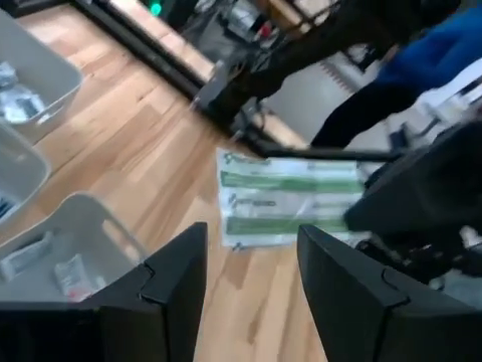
From the jaws, how far left or right is the thin green strip at (338,187) in cm?

Right by 5.3 cm

How much farther forward along the tool axis is the thin green strip at (338,187) than the fingertips in cm?

~6.8 cm

